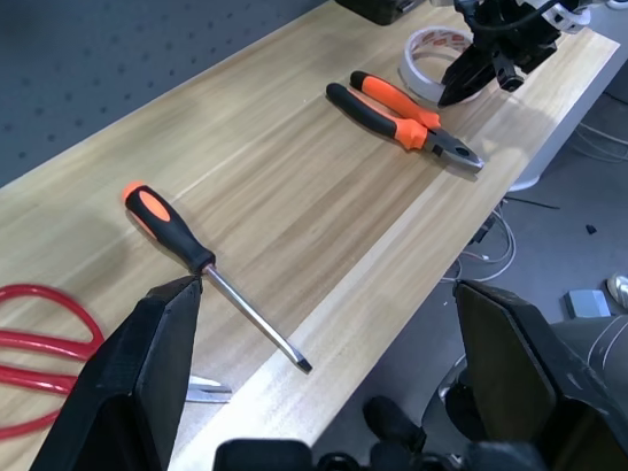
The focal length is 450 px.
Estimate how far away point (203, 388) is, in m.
0.27
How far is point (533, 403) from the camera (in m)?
0.08
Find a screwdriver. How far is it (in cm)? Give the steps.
Pixel: (146, 205)
Edge pixels: (126, 186), (310, 370)
Apparent size = √((310 - 126)² + (370 - 186)²) = 260 px
True size ≈ 18.2 cm
Distance from the camera = focal length × true size / apparent size = 450 × 18.2 / 260 = 31.5 cm
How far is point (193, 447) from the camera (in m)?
0.25
